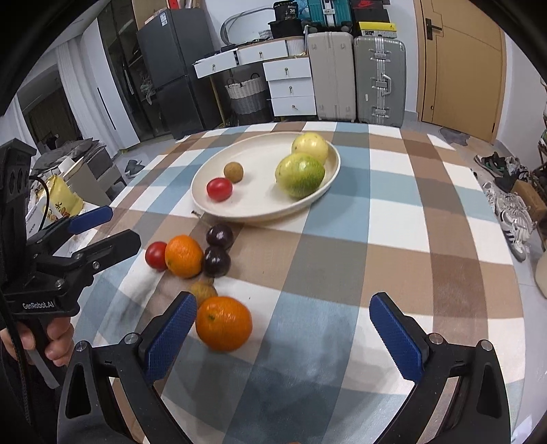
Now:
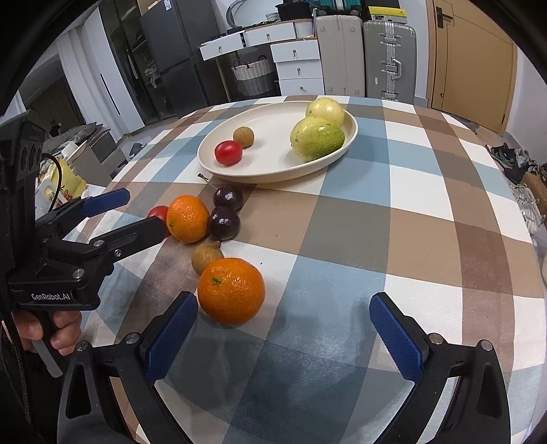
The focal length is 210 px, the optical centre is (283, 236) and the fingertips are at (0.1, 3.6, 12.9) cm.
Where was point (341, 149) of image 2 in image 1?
[324, 186]
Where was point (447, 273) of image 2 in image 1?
[419, 303]
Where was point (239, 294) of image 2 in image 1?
[230, 327]
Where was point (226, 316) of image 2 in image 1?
[219, 345]
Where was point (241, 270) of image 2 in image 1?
[232, 307]
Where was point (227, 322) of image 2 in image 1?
[221, 350]
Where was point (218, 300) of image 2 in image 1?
[213, 332]
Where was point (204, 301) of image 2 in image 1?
[202, 332]
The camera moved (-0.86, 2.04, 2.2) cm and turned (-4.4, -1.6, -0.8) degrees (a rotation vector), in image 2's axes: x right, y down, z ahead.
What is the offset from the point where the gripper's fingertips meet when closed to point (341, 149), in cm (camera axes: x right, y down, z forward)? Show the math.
In image 1: (324, 186)
Lens distortion: too large to triangulate
Estimated depth ≈ 19.5 cm
Right of the camera ≈ 5.9 cm
Down from the camera ≈ -8.9 cm
From the fingertips = (right, down, depth) - fingertips = (5.9, -8.9, 19.5) - (0.1, 3.6, 12.9) = (5.8, -12.5, 6.6) cm
Between the fingers? no
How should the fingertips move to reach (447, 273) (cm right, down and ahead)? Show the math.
In image 1: (419, 303)
Lens distortion: too large to triangulate
Estimated depth ≈ 13.1 cm
Right of the camera ≈ 13.4 cm
Down from the camera ≈ 3.0 cm
From the fingertips = (right, down, depth) - fingertips = (13.4, 3.0, 13.1) - (0.1, 3.6, 12.9) = (13.3, -0.6, 0.2) cm
Between the fingers? no
